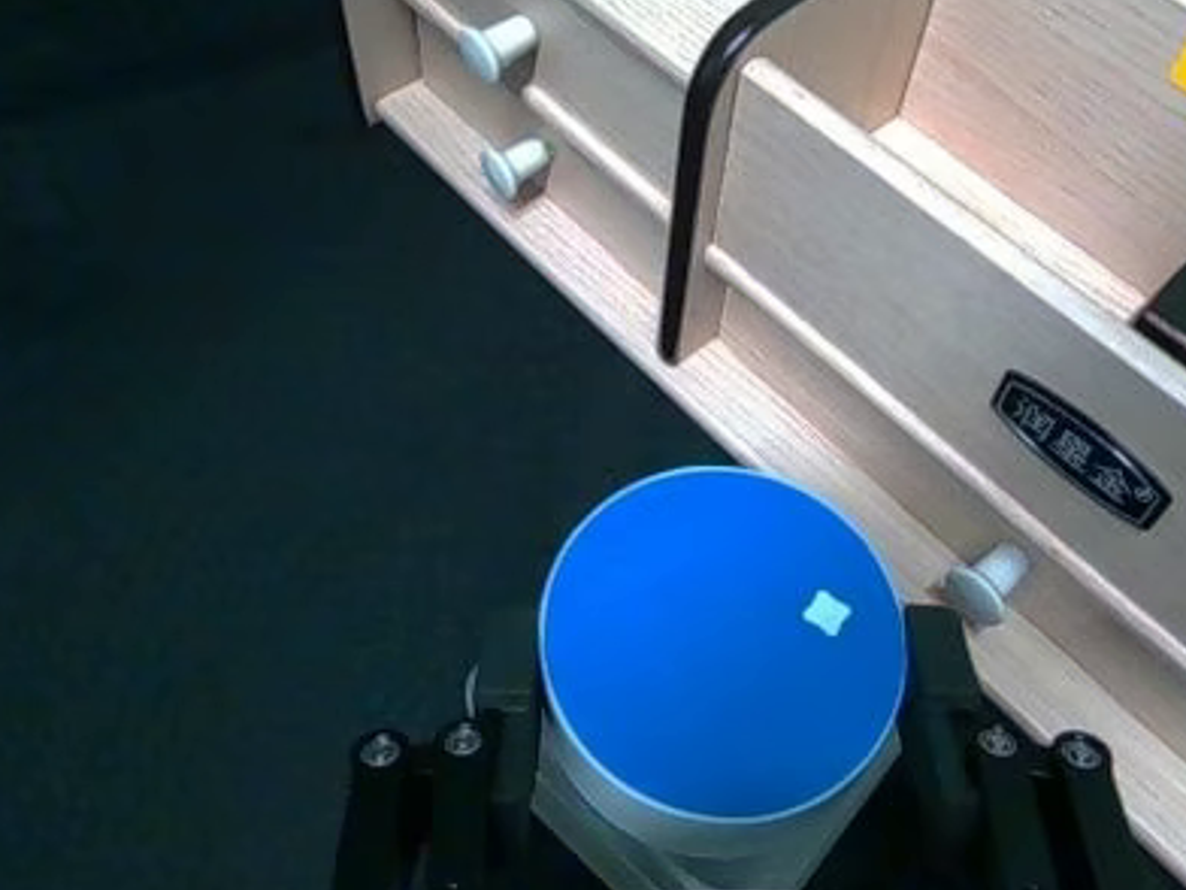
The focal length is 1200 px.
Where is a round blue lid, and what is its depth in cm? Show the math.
Pixel: (718, 613)
Opposite edges: (540, 646), (903, 646)
Apparent size = 903 - 540 = 363 px
Physical size ≈ 4.8 cm
Distance = focal length * physical size / apparent size = 1200 * 4.8 / 363 = 15.9 cm
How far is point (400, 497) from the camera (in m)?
0.24
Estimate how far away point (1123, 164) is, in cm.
21.8
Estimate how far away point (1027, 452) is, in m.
0.19
